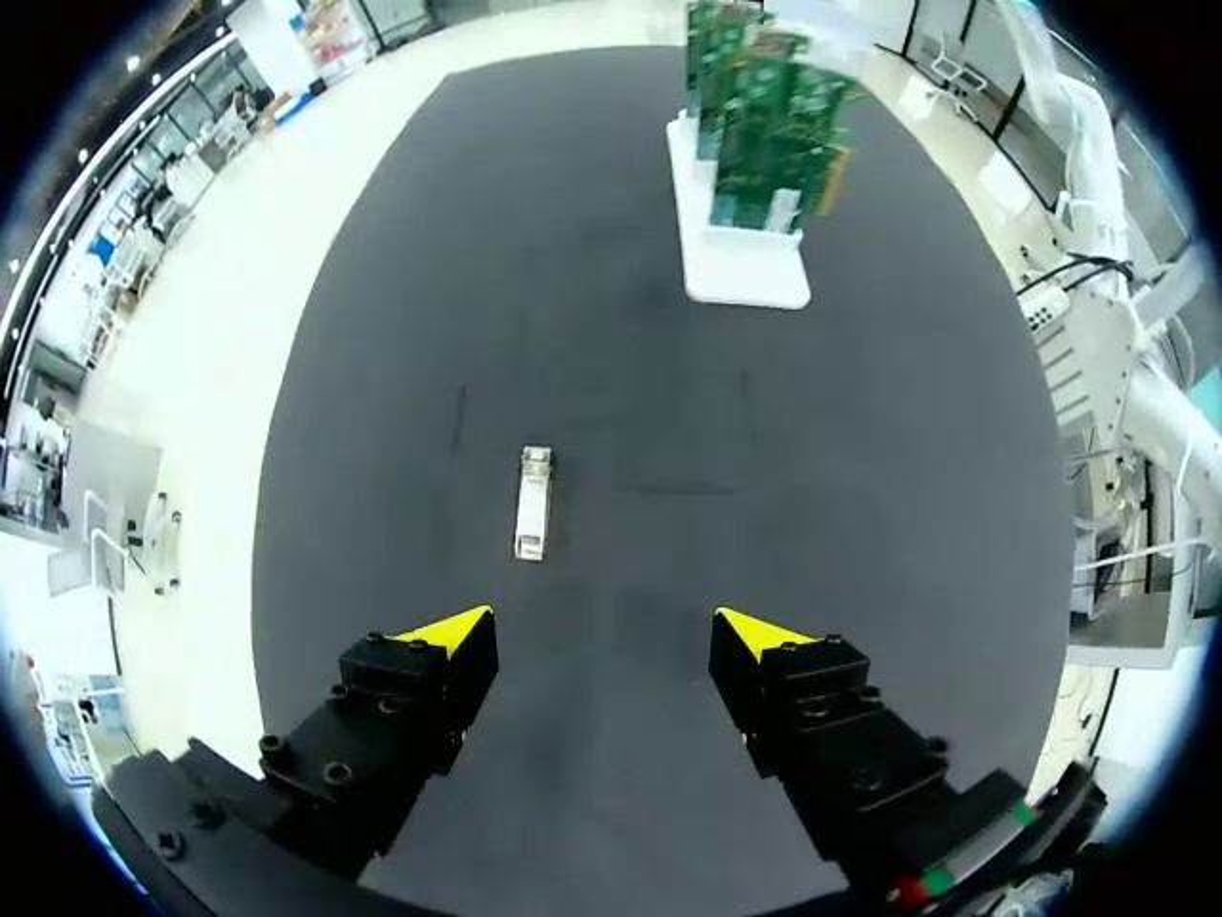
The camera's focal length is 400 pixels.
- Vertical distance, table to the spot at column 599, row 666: 0 centimetres.
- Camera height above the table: 20 centimetres.
